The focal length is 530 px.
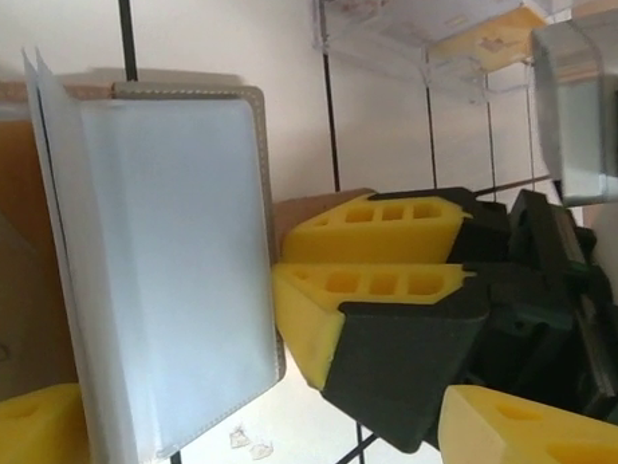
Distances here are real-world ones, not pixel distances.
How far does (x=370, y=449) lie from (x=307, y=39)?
183 millimetres

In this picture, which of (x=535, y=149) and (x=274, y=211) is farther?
(x=535, y=149)

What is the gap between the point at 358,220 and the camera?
19.8 centimetres

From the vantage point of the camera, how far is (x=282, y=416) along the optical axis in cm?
19.8

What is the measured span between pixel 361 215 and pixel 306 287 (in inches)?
1.81

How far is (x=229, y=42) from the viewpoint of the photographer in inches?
6.99

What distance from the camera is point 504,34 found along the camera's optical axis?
0.961 ft

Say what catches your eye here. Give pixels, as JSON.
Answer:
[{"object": "clear sleeve", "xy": [70, 294]}]

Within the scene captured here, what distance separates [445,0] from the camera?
23.7cm

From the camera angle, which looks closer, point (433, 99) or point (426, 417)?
point (426, 417)

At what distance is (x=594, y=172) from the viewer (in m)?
0.130

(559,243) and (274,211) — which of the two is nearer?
(559,243)

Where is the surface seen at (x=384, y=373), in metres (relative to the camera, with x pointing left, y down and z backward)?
(-0.021, 0.040, -0.155)

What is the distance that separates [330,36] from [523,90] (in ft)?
0.914

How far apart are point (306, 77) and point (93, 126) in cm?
11.1

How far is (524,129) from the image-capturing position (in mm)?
452

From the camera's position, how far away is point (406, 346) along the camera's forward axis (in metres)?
0.147

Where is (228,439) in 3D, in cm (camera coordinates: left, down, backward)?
(2.7, 6.9, -17.6)
